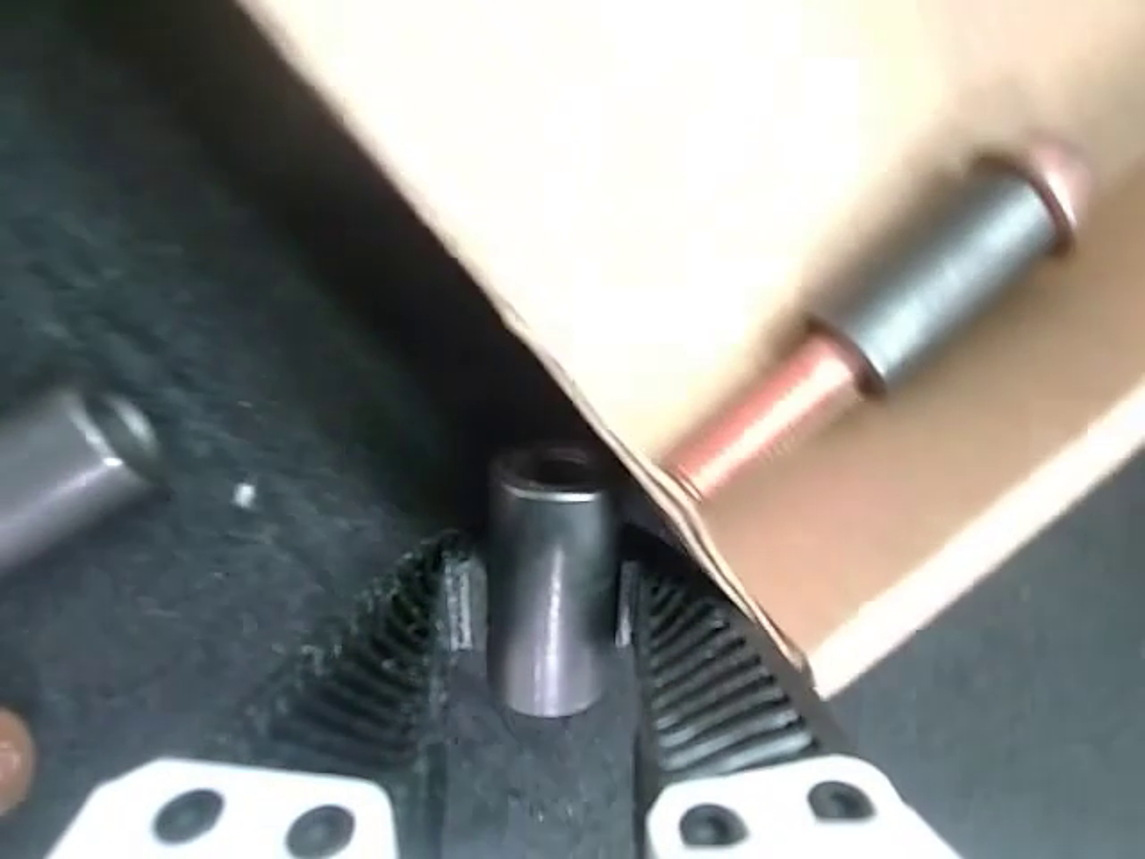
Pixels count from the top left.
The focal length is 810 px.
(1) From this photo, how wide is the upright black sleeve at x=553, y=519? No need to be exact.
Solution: 0.02 metres
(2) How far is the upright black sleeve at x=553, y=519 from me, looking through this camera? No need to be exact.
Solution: 0.11 metres
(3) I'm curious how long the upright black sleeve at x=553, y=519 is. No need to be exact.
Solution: 0.04 metres
